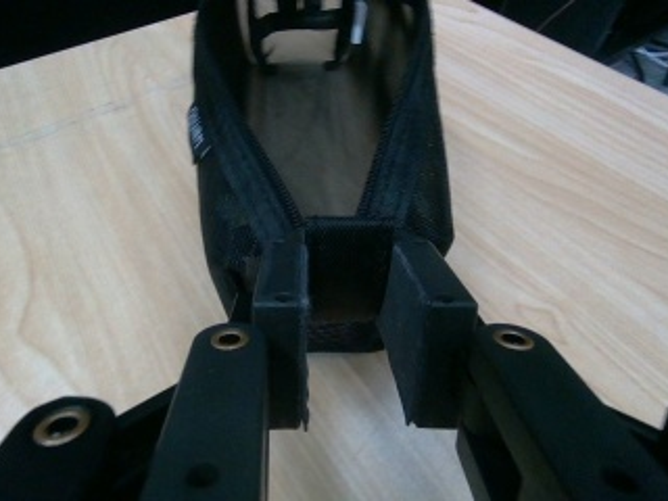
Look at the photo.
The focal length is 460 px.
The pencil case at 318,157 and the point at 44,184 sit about 13.3 cm from each other.
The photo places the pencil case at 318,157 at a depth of 22.1 cm.
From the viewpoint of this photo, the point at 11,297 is 17.0 cm away.
